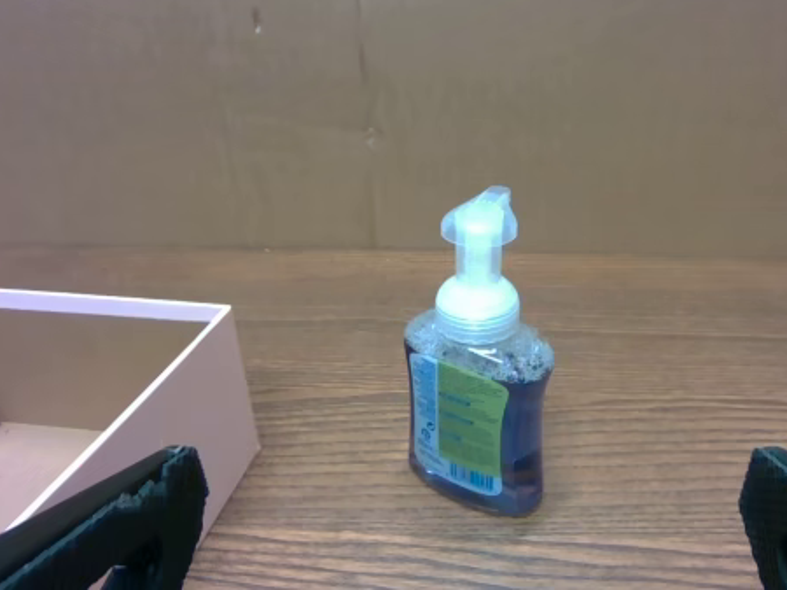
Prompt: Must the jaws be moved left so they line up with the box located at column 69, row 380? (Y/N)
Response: Y.

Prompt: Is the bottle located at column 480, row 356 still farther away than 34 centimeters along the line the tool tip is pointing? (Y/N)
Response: N.

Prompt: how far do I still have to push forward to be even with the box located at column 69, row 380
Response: 21.5 centimeters.

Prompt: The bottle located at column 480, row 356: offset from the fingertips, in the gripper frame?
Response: Right 0.6 centimeters, down 8.0 centimeters and forward 16.3 centimeters.

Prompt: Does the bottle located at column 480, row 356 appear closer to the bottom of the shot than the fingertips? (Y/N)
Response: N.

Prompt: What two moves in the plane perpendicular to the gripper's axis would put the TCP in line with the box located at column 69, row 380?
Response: Left 24.6 centimeters and down 13.4 centimeters.

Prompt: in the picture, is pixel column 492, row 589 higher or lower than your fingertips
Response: Lower.

